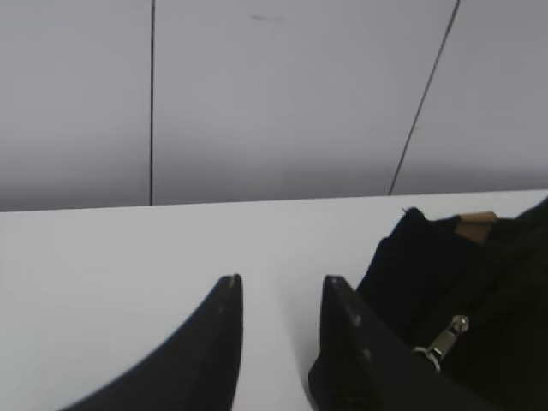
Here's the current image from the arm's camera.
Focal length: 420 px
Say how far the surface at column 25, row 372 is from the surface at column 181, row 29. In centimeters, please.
34.1 centimetres.
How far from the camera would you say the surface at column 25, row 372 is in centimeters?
27.9 centimetres.
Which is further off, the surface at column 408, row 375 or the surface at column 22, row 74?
The surface at column 22, row 74.
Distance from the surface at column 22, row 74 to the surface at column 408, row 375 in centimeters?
46.2 centimetres.
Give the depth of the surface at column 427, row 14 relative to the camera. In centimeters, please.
52.1 centimetres.
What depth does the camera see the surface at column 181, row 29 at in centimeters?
44.5 centimetres.
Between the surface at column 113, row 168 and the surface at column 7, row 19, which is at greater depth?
The surface at column 113, row 168.
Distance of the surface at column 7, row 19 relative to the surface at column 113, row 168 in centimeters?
18.1 centimetres.
